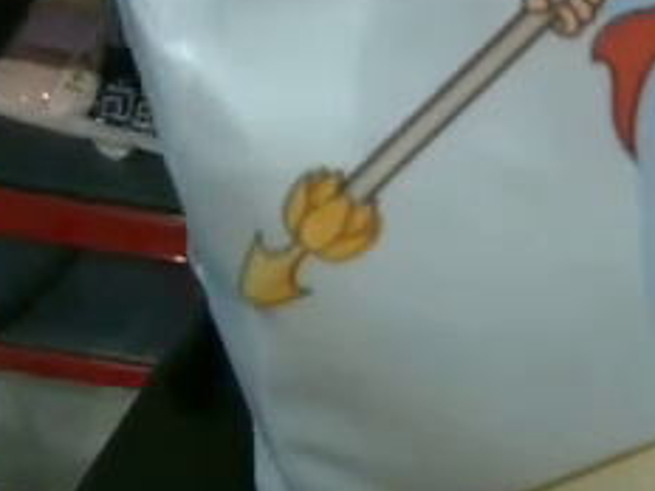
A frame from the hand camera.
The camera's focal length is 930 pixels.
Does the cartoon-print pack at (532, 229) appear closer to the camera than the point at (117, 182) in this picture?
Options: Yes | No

Yes

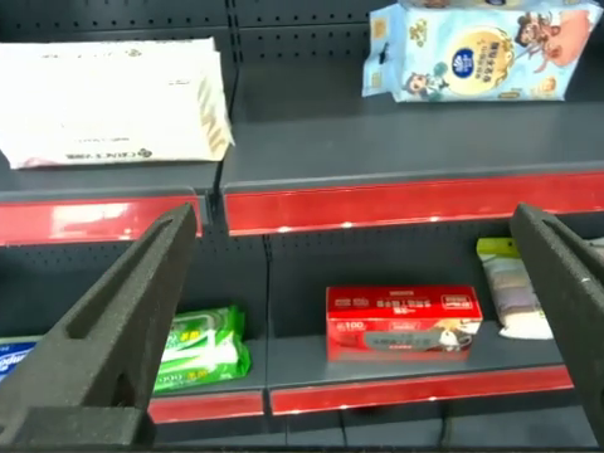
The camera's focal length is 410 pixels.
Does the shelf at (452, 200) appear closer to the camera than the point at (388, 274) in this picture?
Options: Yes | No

Yes

